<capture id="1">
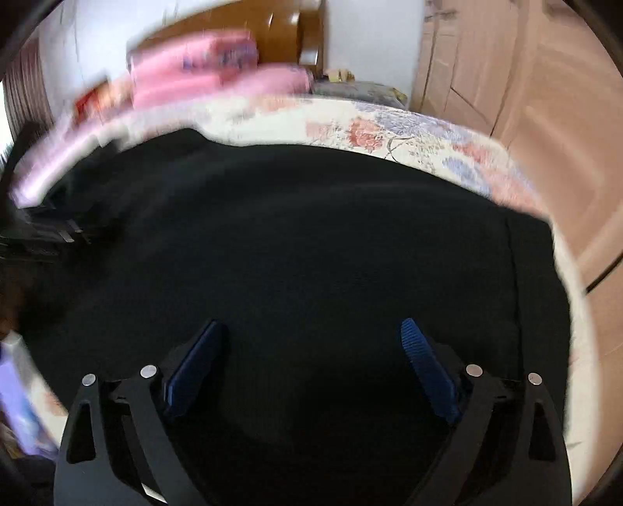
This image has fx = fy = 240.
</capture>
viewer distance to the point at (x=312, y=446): 8.2 centimeters
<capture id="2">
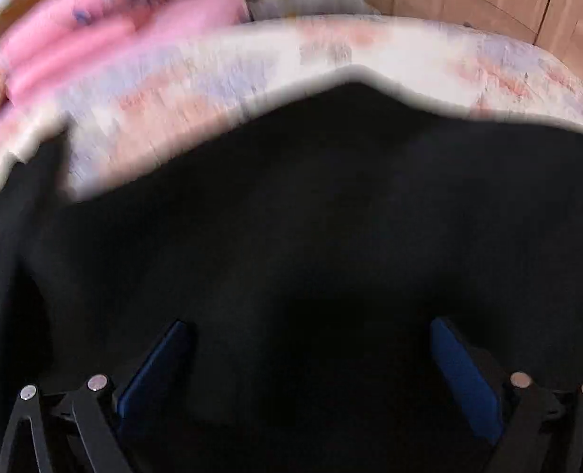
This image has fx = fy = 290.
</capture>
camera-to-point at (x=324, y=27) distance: 28.1 centimeters
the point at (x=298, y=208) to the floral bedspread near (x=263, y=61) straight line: 19.3 centimeters
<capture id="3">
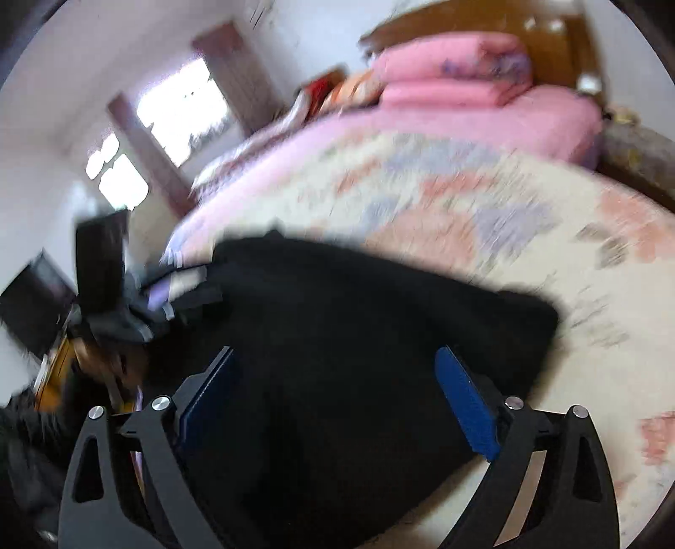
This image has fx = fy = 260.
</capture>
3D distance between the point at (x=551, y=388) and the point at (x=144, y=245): 500.5 centimeters
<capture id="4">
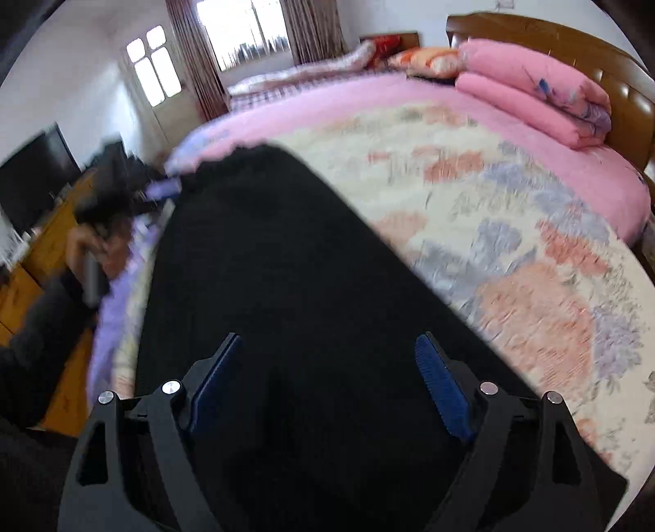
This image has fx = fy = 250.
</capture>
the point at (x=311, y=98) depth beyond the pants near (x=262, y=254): 82.0 centimeters
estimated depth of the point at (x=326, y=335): 16.0 centimeters
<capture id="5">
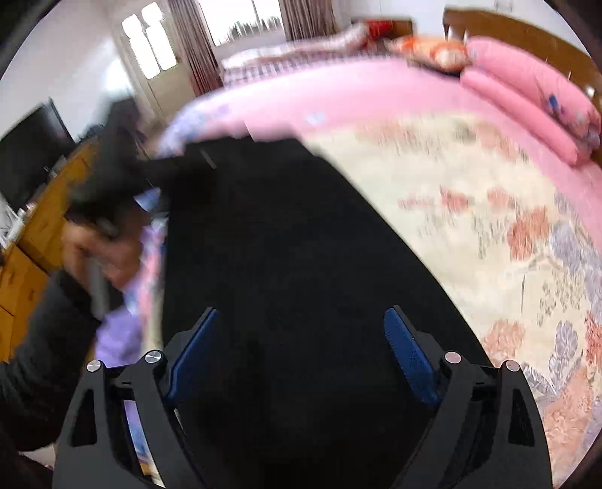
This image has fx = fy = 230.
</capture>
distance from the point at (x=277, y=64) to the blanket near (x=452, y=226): 257.1 centimeters
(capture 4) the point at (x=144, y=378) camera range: 14.7 centimeters
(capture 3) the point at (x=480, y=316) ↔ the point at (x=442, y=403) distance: 5.4 centimeters
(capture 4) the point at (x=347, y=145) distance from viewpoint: 35.6 centimeters
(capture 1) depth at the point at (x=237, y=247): 13.9 centimeters
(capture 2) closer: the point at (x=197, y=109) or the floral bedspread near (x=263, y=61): the point at (x=197, y=109)
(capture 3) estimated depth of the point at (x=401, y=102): 100.6 centimeters
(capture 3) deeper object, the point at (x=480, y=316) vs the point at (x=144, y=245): the point at (x=144, y=245)
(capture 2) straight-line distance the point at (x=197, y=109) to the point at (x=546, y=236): 25.0 centimeters
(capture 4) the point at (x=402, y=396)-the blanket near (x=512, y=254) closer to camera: the point at (x=402, y=396)
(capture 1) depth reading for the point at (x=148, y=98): 86.3 centimeters
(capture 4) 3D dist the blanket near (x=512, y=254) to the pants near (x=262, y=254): 22.0 centimeters
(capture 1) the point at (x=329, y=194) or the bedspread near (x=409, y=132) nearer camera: the point at (x=329, y=194)
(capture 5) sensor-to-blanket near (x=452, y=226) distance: 20.4 centimeters
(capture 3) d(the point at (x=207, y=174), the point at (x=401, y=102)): 244.9 centimeters
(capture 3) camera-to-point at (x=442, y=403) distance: 11.9 centimeters
